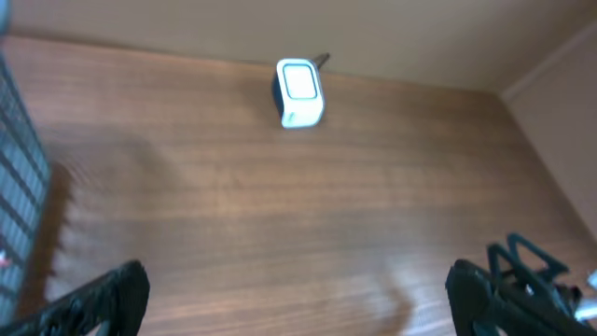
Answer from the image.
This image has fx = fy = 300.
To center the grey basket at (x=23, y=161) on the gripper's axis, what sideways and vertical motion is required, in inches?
The gripper should go 12.6 in to the left and 2.9 in down.
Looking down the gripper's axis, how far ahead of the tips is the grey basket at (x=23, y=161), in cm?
The grey basket at (x=23, y=161) is 24.5 cm ahead.
